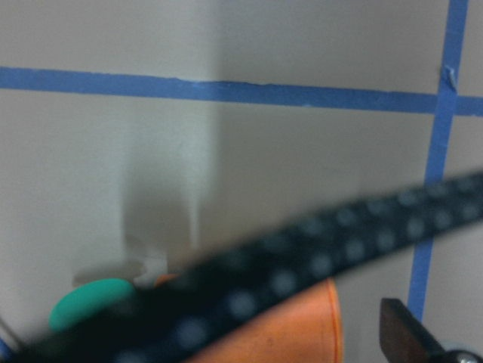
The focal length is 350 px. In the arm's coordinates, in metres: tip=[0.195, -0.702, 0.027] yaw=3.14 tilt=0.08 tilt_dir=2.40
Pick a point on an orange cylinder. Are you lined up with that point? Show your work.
Orange cylinder: at (299, 330)
Spot straight below the gripper: (270, 308)
Error right in the image ≈ 0.013 m
Error up in the image ≈ -0.008 m
Image right, in the arm's axes = (cos(yaw), sin(yaw)) = (cos(3.14), sin(3.14)) = (-1.000, 0.002)
Image up, in the arm's axes = (-sin(yaw), cos(yaw)) = (-0.002, -1.000)
Move = error right × image right + error up × image up = 0.013 × (-1.000, 0.002) + (-0.008) × (-0.002, -1.000) = (-0.013, 0.008) m
New position = tip + move = (0.195, -0.702) + (-0.013, 0.008) = (0.182, -0.694) m
Distance to move = √((-0.013)² + 0.008²) = 0.015 m
Lined up (within 0.02 m)? 0.015 < 0.02, so yes
